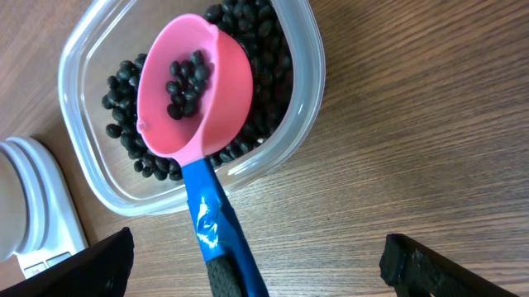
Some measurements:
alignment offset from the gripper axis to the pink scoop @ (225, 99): left 2 cm, then up 4 cm
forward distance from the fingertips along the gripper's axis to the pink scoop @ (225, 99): 5 cm
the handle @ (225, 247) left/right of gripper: left
